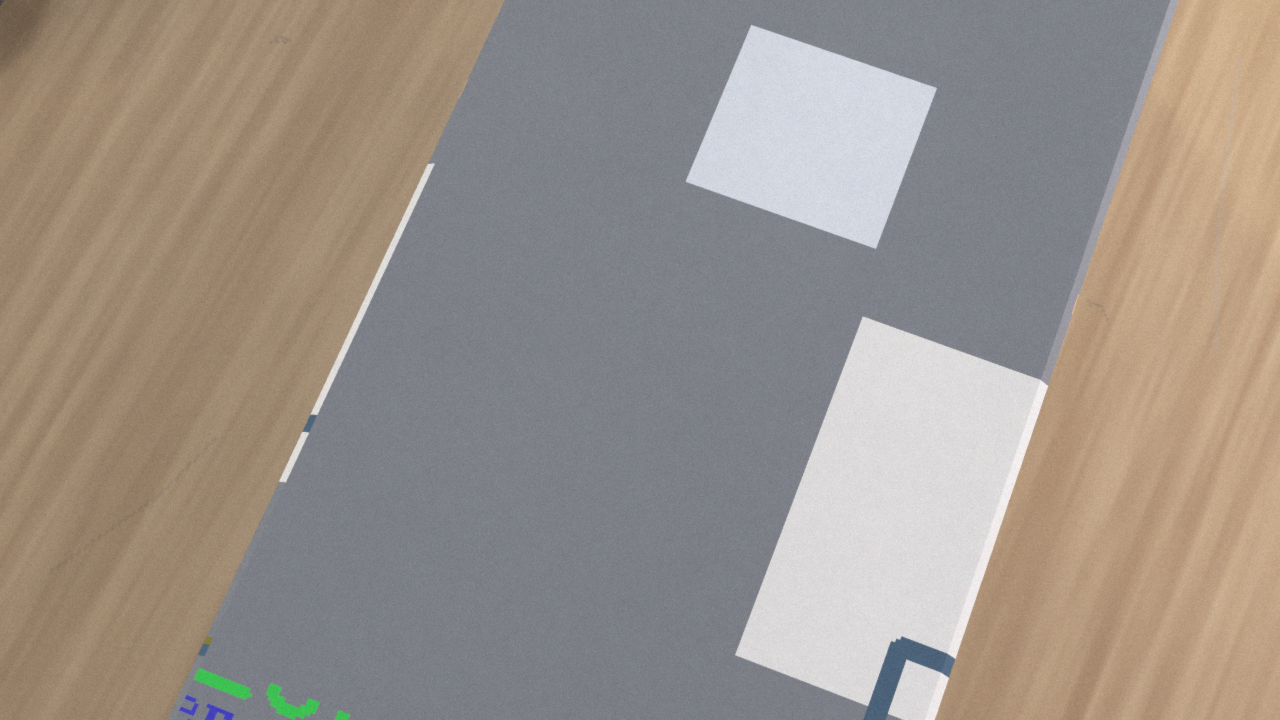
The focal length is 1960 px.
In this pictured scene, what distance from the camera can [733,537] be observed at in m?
0.165

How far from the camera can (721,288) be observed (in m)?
0.172

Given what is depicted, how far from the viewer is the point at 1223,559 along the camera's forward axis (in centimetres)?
40.0

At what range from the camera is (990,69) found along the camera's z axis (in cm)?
17.9

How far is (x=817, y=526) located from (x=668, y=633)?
0.016 metres

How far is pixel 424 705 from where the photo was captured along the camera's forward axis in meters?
0.160

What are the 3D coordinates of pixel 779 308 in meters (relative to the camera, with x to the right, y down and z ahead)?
(0.012, -0.005, 0.172)

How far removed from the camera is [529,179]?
176mm

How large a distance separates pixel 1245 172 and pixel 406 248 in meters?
0.299

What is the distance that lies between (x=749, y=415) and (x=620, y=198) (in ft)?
0.076

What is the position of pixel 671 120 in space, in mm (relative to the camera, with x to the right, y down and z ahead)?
(3, -22, 178)

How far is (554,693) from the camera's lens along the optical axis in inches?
6.32

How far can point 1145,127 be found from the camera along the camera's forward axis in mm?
433

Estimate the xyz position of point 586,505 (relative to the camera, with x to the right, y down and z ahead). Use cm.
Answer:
(-0.5, 1.2, 16.6)

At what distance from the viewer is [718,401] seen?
0.169m

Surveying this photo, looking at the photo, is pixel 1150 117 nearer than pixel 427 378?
No

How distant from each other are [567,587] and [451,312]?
0.088 ft

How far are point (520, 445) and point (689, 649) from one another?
2.3 cm

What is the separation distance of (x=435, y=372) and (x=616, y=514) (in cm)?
2.0

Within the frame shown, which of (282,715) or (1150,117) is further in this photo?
(1150,117)
